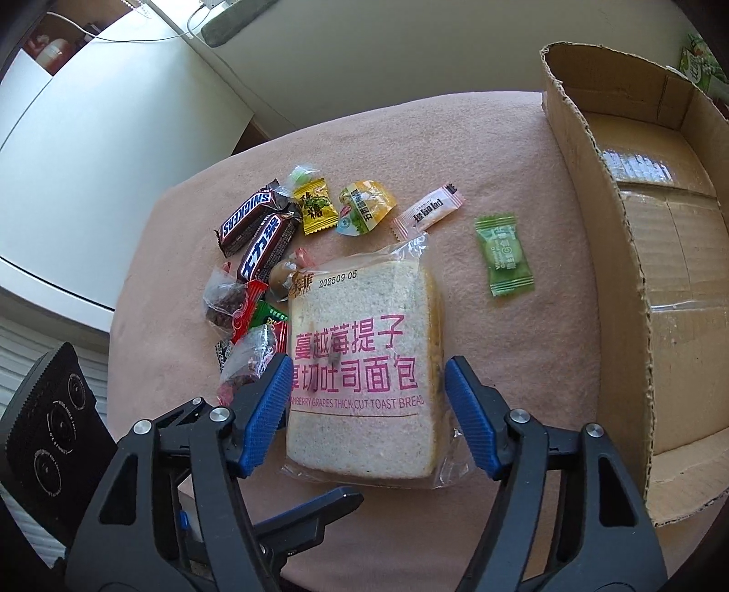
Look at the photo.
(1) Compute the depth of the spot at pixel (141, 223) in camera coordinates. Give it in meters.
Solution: roughly 0.408m
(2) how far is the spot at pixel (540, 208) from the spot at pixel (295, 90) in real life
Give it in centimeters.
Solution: roughly 68.0cm
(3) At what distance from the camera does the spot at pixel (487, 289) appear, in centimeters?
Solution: roughly 14.0cm
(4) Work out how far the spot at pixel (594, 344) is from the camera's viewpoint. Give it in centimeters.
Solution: roughly 10.6cm
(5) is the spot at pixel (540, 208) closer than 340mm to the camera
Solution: yes
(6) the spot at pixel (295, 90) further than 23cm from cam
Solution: yes
